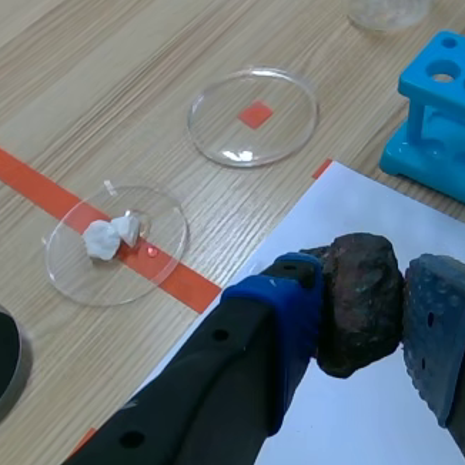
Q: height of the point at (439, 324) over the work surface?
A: 17.4 centimeters
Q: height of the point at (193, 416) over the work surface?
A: 20.5 centimeters
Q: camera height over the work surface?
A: 28.3 centimeters
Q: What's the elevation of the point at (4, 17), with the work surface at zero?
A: 0.0 centimeters
